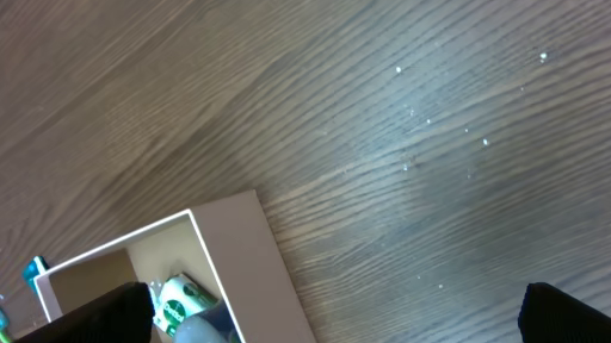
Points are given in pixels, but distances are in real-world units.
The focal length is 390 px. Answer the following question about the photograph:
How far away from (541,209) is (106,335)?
1.063 ft

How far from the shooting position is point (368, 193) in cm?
35.6

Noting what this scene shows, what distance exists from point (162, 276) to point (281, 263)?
0.492ft

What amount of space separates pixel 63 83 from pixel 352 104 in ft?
1.15

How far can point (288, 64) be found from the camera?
1.218 ft

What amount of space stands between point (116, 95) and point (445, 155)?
0.36m

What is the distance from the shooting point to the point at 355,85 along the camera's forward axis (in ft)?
1.15

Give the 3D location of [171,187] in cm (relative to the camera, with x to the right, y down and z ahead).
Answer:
(-14.5, 1.7, 43.2)

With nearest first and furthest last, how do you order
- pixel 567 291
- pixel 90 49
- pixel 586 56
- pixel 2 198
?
pixel 586 56 < pixel 567 291 < pixel 90 49 < pixel 2 198

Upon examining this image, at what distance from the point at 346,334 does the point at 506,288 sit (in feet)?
0.51

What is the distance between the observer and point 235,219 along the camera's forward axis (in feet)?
1.14

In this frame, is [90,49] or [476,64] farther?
[90,49]

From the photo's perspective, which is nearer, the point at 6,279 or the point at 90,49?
the point at 90,49

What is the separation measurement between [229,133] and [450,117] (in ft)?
0.71

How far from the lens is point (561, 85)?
291 millimetres

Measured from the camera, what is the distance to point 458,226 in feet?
1.08

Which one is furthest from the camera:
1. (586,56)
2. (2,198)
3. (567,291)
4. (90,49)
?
(2,198)

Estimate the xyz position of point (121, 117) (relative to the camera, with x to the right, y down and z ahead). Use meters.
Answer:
(-0.206, -0.061, 0.447)

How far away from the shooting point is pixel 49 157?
1.608 ft

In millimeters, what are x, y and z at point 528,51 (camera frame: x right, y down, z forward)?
(179, -97, 297)

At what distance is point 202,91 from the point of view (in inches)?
16.02

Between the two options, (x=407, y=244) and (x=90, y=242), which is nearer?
(x=407, y=244)

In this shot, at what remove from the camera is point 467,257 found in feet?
1.08
